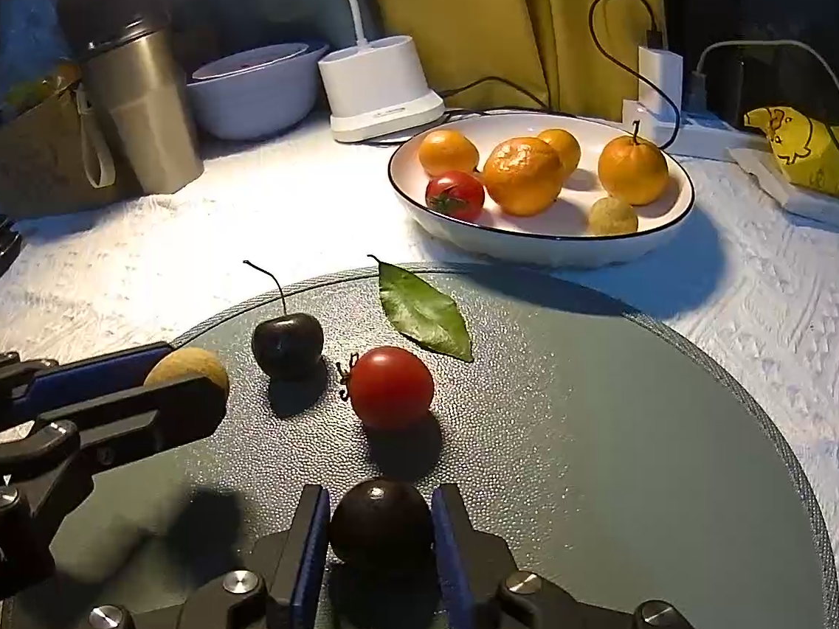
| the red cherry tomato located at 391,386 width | 3 centimeters |
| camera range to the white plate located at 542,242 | 17 centimeters |
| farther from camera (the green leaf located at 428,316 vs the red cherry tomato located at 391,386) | The green leaf |
